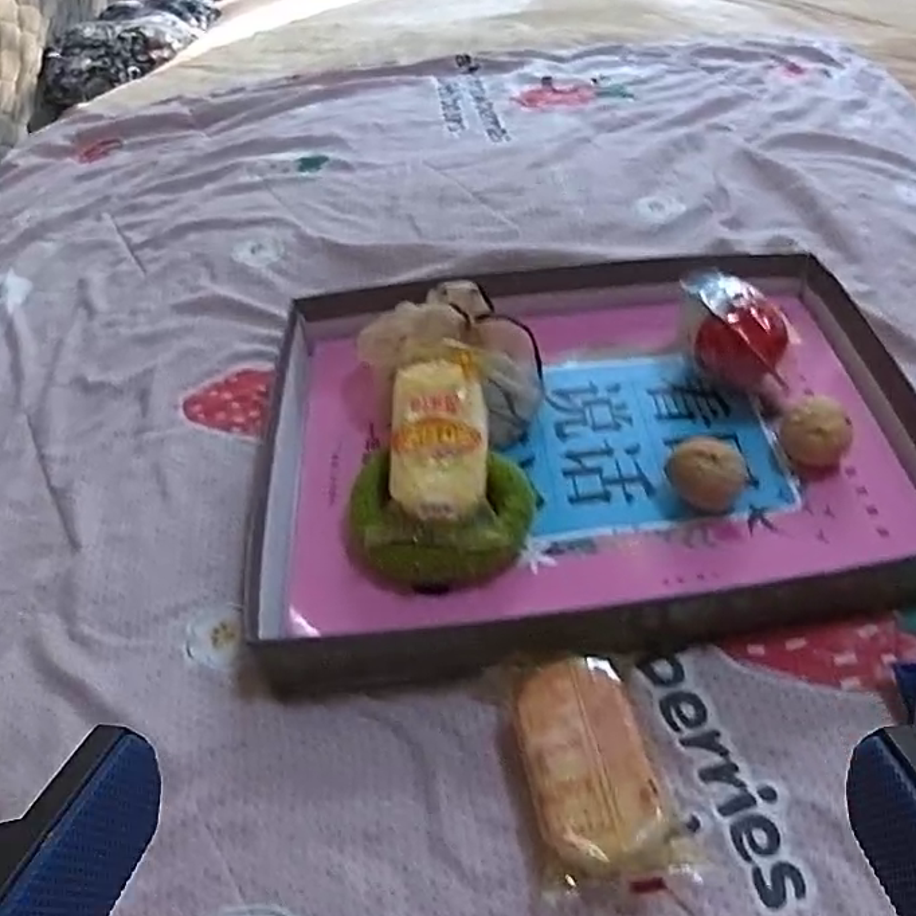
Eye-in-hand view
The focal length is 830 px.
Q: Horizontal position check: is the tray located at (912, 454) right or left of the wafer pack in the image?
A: right
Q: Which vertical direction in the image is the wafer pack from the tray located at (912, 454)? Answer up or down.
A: down
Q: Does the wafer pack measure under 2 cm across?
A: No
